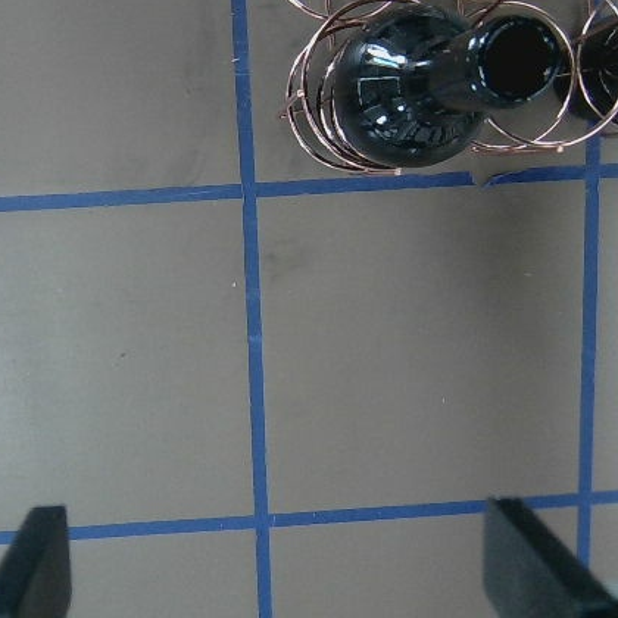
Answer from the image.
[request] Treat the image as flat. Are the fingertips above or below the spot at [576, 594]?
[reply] above
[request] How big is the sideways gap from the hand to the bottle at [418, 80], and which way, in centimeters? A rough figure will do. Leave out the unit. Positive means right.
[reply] 7
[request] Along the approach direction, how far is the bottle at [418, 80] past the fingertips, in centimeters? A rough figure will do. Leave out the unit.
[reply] 12
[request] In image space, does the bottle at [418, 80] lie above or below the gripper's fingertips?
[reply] above
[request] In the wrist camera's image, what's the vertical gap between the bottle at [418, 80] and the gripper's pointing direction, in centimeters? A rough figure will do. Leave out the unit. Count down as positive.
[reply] -12
